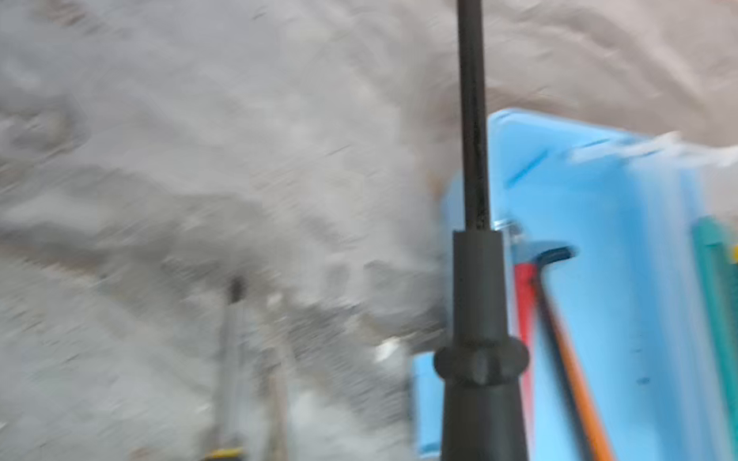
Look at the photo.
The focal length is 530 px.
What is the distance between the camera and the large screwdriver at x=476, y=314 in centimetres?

9.0 cm

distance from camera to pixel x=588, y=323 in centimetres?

32.6 cm

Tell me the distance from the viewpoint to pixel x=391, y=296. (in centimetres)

30.0 cm

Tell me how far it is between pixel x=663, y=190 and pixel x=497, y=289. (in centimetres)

23.9 cm

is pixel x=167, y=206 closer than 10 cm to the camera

No

